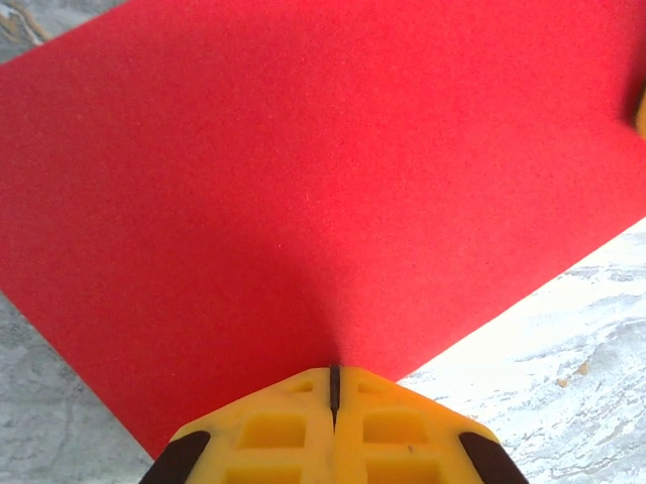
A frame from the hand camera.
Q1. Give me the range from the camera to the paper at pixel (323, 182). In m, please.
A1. Looks like 0.079m.

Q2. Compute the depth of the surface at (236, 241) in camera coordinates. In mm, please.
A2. Approximately 78mm.

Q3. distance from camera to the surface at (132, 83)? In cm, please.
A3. Approximately 6.6cm.

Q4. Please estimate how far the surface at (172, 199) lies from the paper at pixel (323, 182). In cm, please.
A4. My estimate is 2.9cm.

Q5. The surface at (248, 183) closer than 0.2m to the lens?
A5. yes

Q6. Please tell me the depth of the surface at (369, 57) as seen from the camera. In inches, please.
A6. It's 3.0in away.

